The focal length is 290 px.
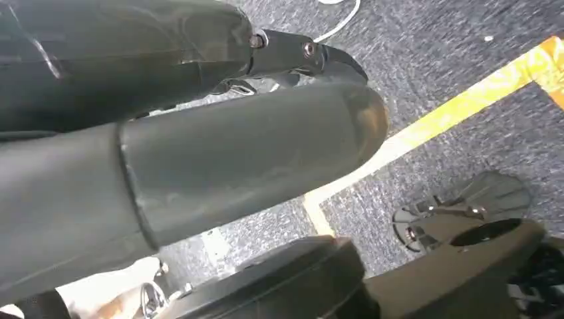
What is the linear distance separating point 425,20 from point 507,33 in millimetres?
148

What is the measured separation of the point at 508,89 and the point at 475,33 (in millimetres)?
122

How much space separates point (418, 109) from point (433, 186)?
0.525ft

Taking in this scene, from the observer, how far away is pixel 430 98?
0.575m

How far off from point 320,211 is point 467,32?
49.4cm

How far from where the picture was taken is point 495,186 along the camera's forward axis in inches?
19.61

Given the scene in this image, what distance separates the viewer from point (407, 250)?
23.67 inches

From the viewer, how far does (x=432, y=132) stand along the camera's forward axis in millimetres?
571

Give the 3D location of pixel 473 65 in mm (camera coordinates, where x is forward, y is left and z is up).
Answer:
(526, -354, 176)

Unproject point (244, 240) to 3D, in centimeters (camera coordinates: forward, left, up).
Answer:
(94.4, 12.0, -25.9)

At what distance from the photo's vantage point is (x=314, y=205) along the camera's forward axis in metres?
0.764

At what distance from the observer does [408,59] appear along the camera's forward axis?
1.991 ft

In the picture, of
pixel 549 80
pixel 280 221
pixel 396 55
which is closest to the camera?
pixel 549 80

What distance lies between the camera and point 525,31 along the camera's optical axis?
0.476 metres

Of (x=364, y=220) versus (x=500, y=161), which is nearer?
(x=500, y=161)

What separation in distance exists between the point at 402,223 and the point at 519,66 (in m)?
0.350

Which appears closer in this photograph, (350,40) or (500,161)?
(500,161)

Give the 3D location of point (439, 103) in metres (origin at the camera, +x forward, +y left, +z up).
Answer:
(0.564, -0.310, 0.114)

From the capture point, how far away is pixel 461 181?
535mm

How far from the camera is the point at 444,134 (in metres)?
0.556

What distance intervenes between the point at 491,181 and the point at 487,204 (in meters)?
0.042

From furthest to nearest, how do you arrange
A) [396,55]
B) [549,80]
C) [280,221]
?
[280,221], [396,55], [549,80]

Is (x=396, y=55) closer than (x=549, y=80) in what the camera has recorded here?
No
